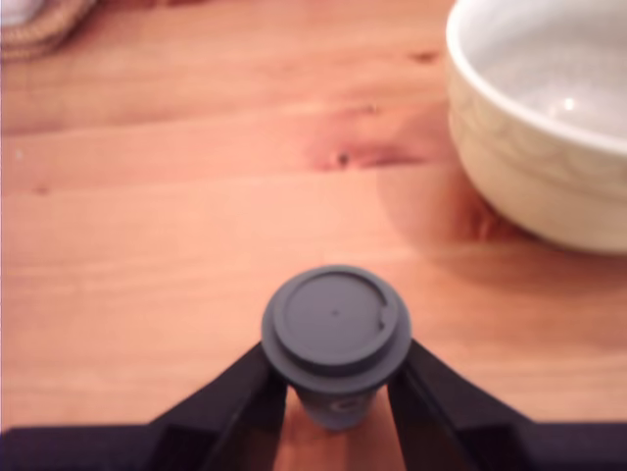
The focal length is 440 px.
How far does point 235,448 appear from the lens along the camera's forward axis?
0.277 feet

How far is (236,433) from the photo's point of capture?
0.085 metres

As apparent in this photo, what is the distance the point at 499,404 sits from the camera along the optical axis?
8.4 centimetres

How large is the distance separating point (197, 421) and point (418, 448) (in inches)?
1.92

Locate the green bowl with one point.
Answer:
[549,128]

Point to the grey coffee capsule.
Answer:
[335, 339]

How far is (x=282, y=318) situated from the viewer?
9.6cm

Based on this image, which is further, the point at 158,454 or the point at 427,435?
the point at 427,435

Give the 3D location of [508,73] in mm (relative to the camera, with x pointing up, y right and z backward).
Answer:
(67, 79, -184)

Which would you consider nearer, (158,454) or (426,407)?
(158,454)

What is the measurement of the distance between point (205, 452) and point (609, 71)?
209 mm

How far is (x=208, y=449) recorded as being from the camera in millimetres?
72

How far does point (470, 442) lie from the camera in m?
0.070

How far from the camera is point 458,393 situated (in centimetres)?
8.8

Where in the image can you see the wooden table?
(176, 226)

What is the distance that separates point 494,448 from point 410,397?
3.9cm

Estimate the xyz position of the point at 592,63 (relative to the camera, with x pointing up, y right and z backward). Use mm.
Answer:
(72, 116, -187)

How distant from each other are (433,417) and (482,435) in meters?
0.021

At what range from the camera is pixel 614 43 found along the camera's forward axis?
0.598ft
